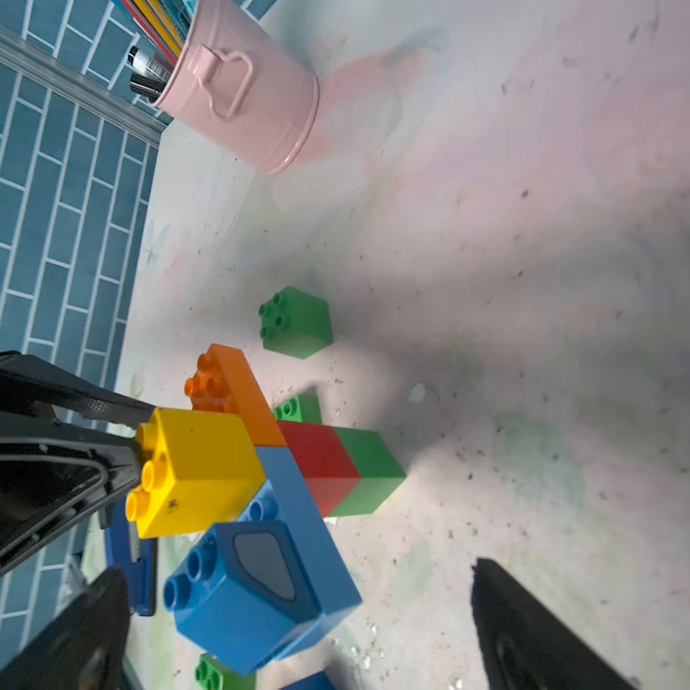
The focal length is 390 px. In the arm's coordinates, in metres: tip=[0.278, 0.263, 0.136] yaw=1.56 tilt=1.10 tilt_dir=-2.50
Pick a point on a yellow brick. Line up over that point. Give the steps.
Yellow brick: at (199, 473)
Spot straight below the gripper: (510, 547)
Gap right in the picture ≈ -0.046 m
Gap up in the picture ≈ 0.025 m
Picture right, in the arm's axes = (cos(yaw), sin(yaw)) = (cos(1.56), sin(1.56)) = (0.011, 1.000)
Picture up, in the arm's axes = (-sin(yaw), cos(yaw)) = (-1.000, 0.011)
Move = gap right * picture right + gap up * picture up = -0.046 * (0.011, 1.000) + 0.025 * (-1.000, 0.011) = (-0.026, -0.046) m
Goal = tip + move = (0.278, 0.263) + (-0.026, -0.046) = (0.252, 0.217) m
Length of the move = sqrt((-0.026)^2 + (-0.046)^2) = 0.053 m
Lined up already (within 0.02 m)? 0.053 >= 0.02, so no
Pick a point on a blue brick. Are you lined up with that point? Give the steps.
Blue brick: at (245, 597)
Spot straight below the gripper: (510, 547)
Gap right in the picture ≈ -0.025 m
Gap up in the picture ≈ -0.008 m
Picture right, in the arm's axes = (cos(yaw), sin(yaw)) = (cos(1.56), sin(1.56)) = (0.011, 1.000)
Picture up, in the arm's axes = (-sin(yaw), cos(yaw)) = (-1.000, 0.011)
Move = gap right * picture right + gap up * picture up = -0.025 * (0.011, 1.000) + (-0.008) * (-1.000, 0.011) = (0.008, -0.025) m
Goal = tip + move = (0.278, 0.263) + (0.008, -0.025) = (0.286, 0.238) m
Length of the move = sqrt(0.008^2 + (-0.025)^2) = 0.026 m
Lined up (within 0.02 m)? 0.026 >= 0.02, so no
